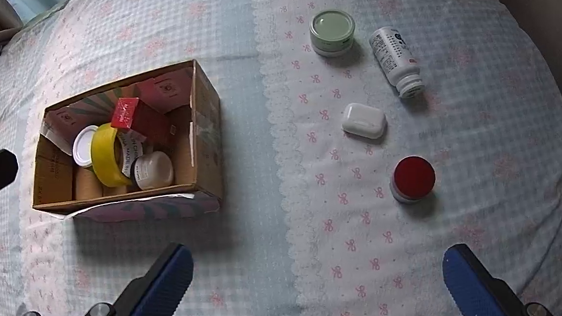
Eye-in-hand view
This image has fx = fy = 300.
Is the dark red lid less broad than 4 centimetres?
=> nope
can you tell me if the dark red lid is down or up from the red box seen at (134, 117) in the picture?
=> down
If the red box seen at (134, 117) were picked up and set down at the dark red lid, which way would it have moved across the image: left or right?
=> right
